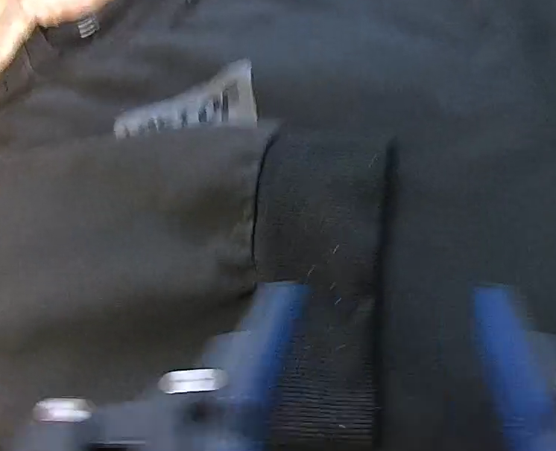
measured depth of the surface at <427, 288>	158 millimeters
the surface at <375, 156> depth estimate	184 millimeters
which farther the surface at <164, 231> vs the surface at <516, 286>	the surface at <164, 231>
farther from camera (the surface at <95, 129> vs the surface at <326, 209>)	the surface at <95, 129>
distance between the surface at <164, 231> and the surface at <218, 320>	50 millimeters
